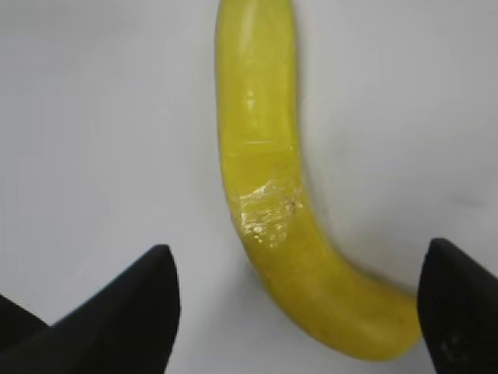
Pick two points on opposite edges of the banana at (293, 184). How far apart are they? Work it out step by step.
Actual span ~ 15.4 cm
Edge pixels: (220, 5), (364, 358)
Apparent span = sqrt((364 - 220)**2 + (358 - 5)**2) = 381 px
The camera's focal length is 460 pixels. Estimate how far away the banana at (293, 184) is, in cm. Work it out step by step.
Distance from the camera = focal length * actual span / apparent span = 460 * 15.4 / 381 = 18.6 cm
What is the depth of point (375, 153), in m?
0.204
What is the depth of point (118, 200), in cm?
21.4
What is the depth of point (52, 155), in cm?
21.2
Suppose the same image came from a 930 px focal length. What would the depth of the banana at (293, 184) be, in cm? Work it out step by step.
Distance from the camera = focal length * actual span / apparent span = 930 * 15.4 / 381 = 37.6 cm
